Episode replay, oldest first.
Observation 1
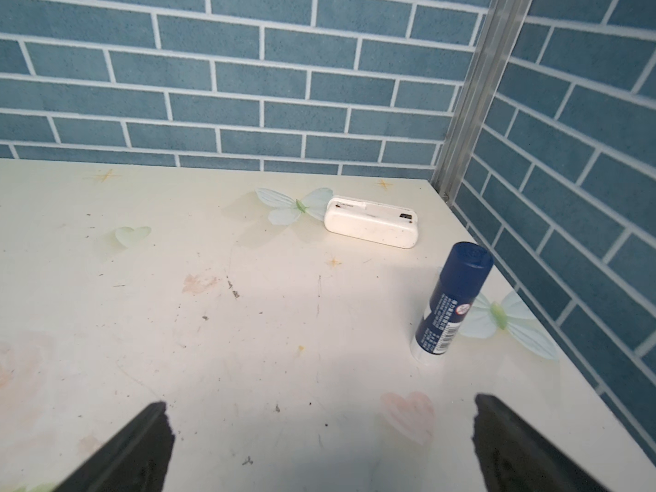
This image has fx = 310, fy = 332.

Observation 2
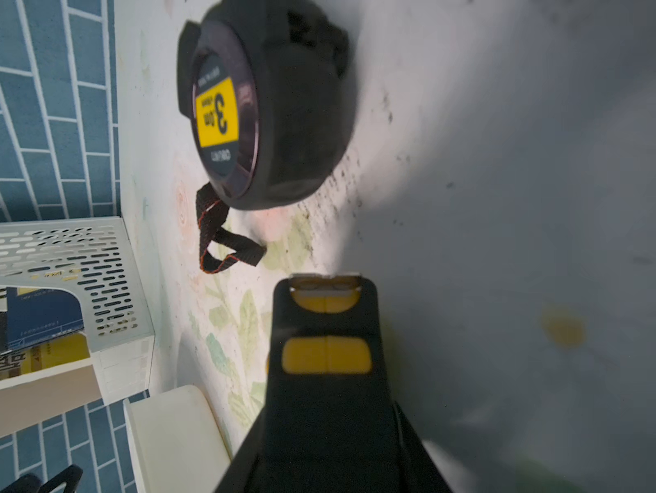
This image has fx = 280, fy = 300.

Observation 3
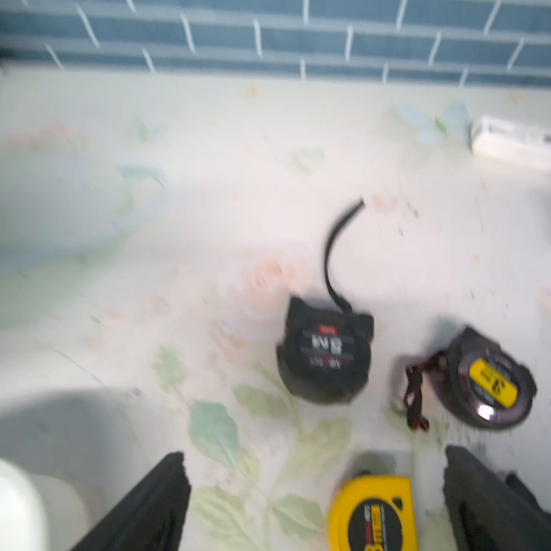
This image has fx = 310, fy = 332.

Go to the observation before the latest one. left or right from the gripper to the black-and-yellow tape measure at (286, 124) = Left.
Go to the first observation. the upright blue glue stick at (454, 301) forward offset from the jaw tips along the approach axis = 10.3 cm.
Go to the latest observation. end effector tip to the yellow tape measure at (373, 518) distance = 12.5 cm.
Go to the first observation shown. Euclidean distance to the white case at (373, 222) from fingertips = 26.6 cm.
